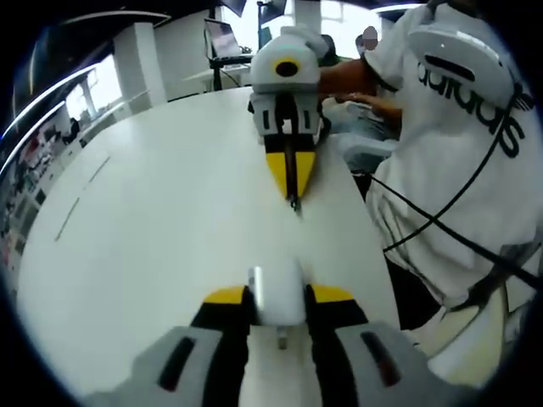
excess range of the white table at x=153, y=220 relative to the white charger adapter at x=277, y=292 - 87 mm
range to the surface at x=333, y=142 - 287 mm
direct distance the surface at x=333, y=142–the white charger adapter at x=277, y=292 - 266 mm
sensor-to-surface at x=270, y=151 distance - 186 mm
